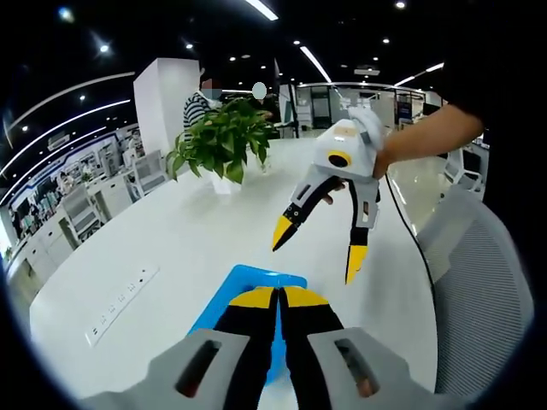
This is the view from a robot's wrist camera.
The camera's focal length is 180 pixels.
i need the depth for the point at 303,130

5640 mm

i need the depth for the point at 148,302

259 mm

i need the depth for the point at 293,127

1886 mm

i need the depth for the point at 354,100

4810 mm

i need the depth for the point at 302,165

883 mm

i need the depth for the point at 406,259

292 mm

